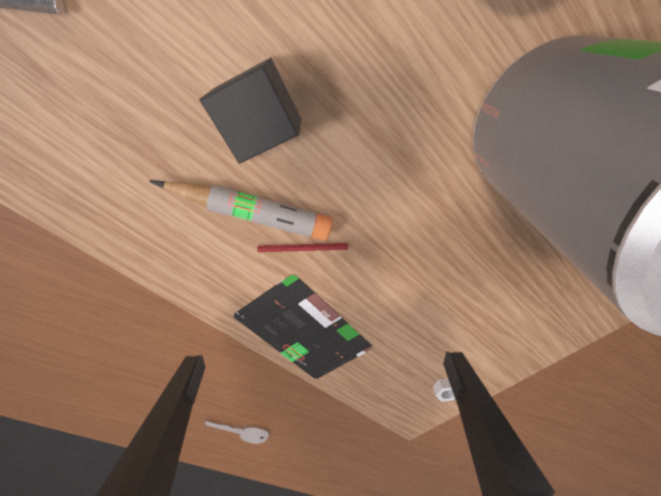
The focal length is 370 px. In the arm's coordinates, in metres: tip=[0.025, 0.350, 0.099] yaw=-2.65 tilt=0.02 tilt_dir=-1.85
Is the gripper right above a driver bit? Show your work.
Driver bit: at (303, 247)
Where the gripper would land: (322, 250)
Gap right in the image: about -0.011 m
Gap up in the image: about 0.005 m
Image right, in the arm's axes = (cos(yaw), sin(yaw)) = (cos(-2.65), sin(-2.65)) = (-0.882, -0.472)
Image up, in the arm's axes = (-sin(yaw), cos(yaw)) = (0.472, -0.882)
Move = gap right * image right + gap up * image up = -0.011 * (-0.882, -0.472) + 0.005 * (0.472, -0.882) = (0.012, 0.001) m
Goal = tip + move = (0.025, 0.350) + (0.012, 0.001) = (0.037, 0.351) m
Distance to move = sqrt(0.012^2 + 0.001^2) = 0.012 m
Lined up (within 0.02 m)? 0.012 < 0.02, so yes
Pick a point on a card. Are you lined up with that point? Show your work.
Card: at (303, 328)
Where the gripper would land: (322, 250)
Gap right in the image: about -0.014 m
Gap up in the image: about -0.062 m
Image right, in the arm's axes = (cos(yaw), sin(yaw)) = (cos(-2.65), sin(-2.65)) = (-0.882, -0.472)
Image up, in the arm's axes = (-sin(yaw), cos(yaw)) = (0.472, -0.882)
Move = gap right * image right + gap up * image up = -0.014 * (-0.882, -0.472) + (-0.062) * (0.472, -0.882) = (-0.017, 0.061) m
Goal = tip + move = (0.025, 0.350) + (-0.017, 0.061) = (0.008, 0.411) m
Distance to move = sqrt((-0.017)^2 + 0.061^2) = 0.063 m
Lined up (within 0.02 m)? 0.063 >= 0.02, so no
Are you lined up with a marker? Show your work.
Marker: at (252, 209)
Where the gripper would land: (322, 250)
Gap right in the image: about -0.035 m
Gap up in the image: about 0.034 m
Image right, in the arm's axes = (cos(yaw), sin(yaw)) = (cos(-2.65), sin(-2.65)) = (-0.882, -0.472)
Image up, in the arm's axes = (-sin(yaw), cos(yaw)) = (0.472, -0.882)
Move = gap right * image right + gap up * image up = -0.035 * (-0.882, -0.472) + 0.034 * (0.472, -0.882) = (0.047, -0.013) m
Goal = tip + move = (0.025, 0.350) + (0.047, -0.013) = (0.072, 0.337) m
Distance to move = sqrt(0.047^2 + (-0.013)^2) = 0.049 m
Lined up (within 0.02 m)? 0.049 >= 0.02, so no
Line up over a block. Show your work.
Block: at (253, 111)
Where the gripper would land: (322, 250)
Gap right in the image: about -0.027 m
Gap up in the image: about 0.085 m
Image right, in the arm's axes = (cos(yaw), sin(yaw)) = (cos(-2.65), sin(-2.65)) = (-0.882, -0.472)
Image up, in the arm's axes = (-sin(yaw), cos(yaw)) = (0.472, -0.882)
Move = gap right * image right + gap up * image up = -0.027 * (-0.882, -0.472) + 0.085 * (0.472, -0.882) = (0.064, -0.062) m
Goal = tip + move = (0.025, 0.350) + (0.064, -0.062) = (0.089, 0.288) m
Distance to move = sqrt(0.064^2 + (-0.062)^2) = 0.089 m
Lined up to begin with (within 0.02 m)? 0.089 >= 0.02, so no
